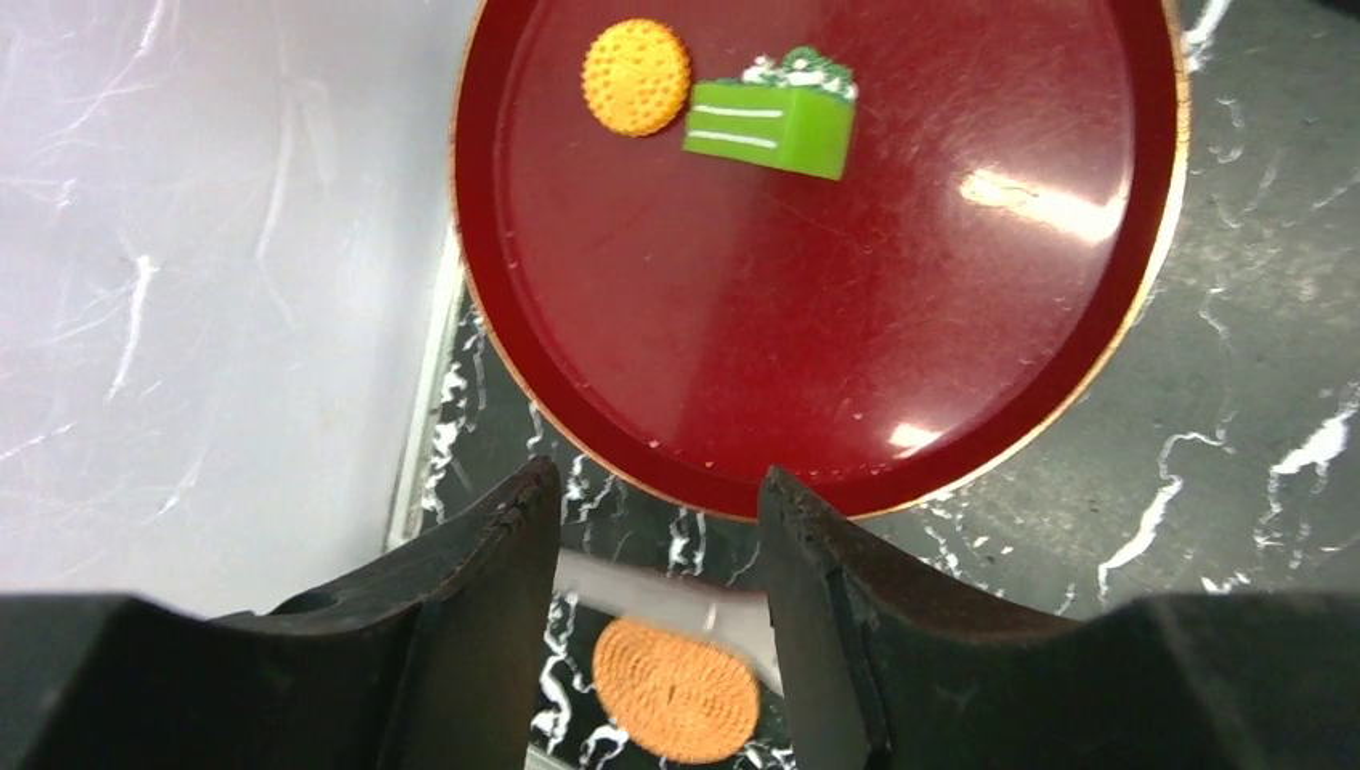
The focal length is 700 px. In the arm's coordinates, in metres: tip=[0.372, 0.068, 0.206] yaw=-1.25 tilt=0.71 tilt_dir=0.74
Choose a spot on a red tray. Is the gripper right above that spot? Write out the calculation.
Red tray: at (847, 329)
Where the gripper would land: (795, 337)
Gap right in the image ~ 0.023 m
Gap up in the image ~ 0.005 m
Image right, in the arm's axes = (cos(yaw), sin(yaw)) = (cos(-1.25), sin(-1.25)) = (0.315, -0.949)
Image up, in the arm's axes = (-sin(yaw), cos(yaw)) = (0.949, 0.315)
Move = gap right * image right + gap up * image up = 0.023 * (0.315, -0.949) + 0.005 * (0.949, 0.315) = (0.012, -0.020) m
New position = tip + move = (0.372, 0.068) + (0.012, -0.020) = (0.384, 0.048) m
Length of the move = sqrt(0.012**2 + (-0.020)**2) = 0.023 m
Lined up (within 0.02 m)? 0.023 >= 0.02, so no
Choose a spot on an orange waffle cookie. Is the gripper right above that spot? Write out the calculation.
Orange waffle cookie: at (677, 690)
Where the gripper would land: (795, 337)
Gap right in the image ~ -0.058 m
Gap up in the image ~ -0.205 m
Image right, in the arm's axes = (cos(yaw), sin(yaw)) = (cos(-1.25), sin(-1.25)) = (0.315, -0.949)
Image up, in the arm's axes = (-sin(yaw), cos(yaw)) = (0.949, 0.315)
Move = gap right * image right + gap up * image up = -0.058 * (0.315, -0.949) + (-0.205) * (0.949, 0.315) = (-0.213, -0.010) m
New position = tip + move = (0.372, 0.068) + (-0.213, -0.010) = (0.159, 0.058) m
Length of the move = sqrt((-0.213)**2 + (-0.010)**2) = 0.213 m
Lined up (within 0.02 m)? 0.213 >= 0.02, so no
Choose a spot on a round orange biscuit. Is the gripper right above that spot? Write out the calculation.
Round orange biscuit: at (635, 72)
Where the gripper would land: (795, 337)
Gap right in the image ~ -0.071 m
Gap up in the image ~ 0.115 m
Image right, in the arm's axes = (cos(yaw), sin(yaw)) = (cos(-1.25), sin(-1.25)) = (0.315, -0.949)
Image up, in the arm's axes = (-sin(yaw), cos(yaw)) = (0.949, 0.315)
Move = gap right * image right + gap up * image up = -0.071 * (0.315, -0.949) + 0.115 * (0.949, 0.315) = (0.087, 0.104) m
New position = tip + move = (0.372, 0.068) + (0.087, 0.104) = (0.459, 0.172) m
Length of the move = sqrt(0.087**2 + 0.104**2) = 0.136 m
Lined up (within 0.02 m)? 0.136 >= 0.02, so no
